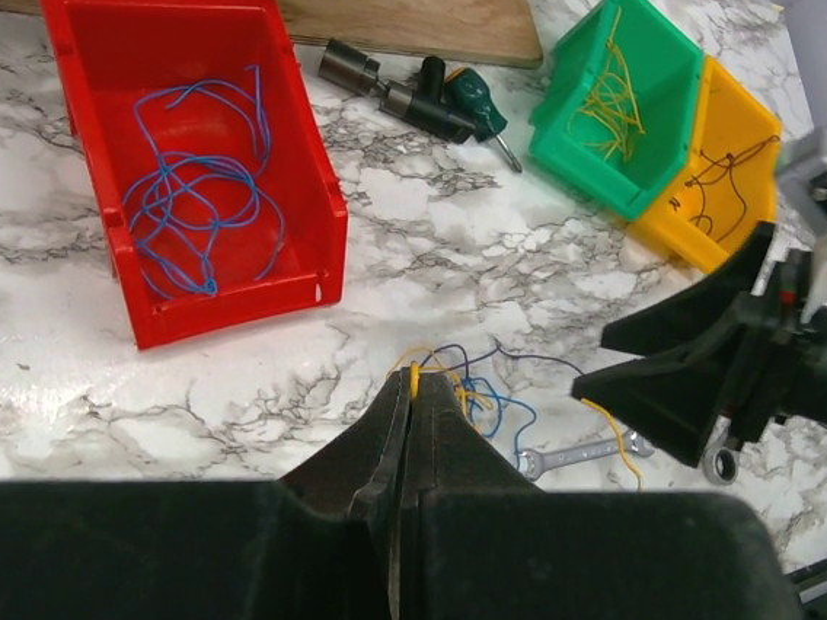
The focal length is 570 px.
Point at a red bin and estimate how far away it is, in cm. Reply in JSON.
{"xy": [223, 309], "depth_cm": 31.7}
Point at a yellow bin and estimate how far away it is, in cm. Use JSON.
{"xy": [740, 112], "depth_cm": 57.1}
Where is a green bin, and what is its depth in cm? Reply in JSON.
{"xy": [572, 98], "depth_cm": 45.4}
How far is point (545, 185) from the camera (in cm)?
51.1
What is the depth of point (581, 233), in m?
0.52
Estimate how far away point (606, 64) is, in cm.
54.4
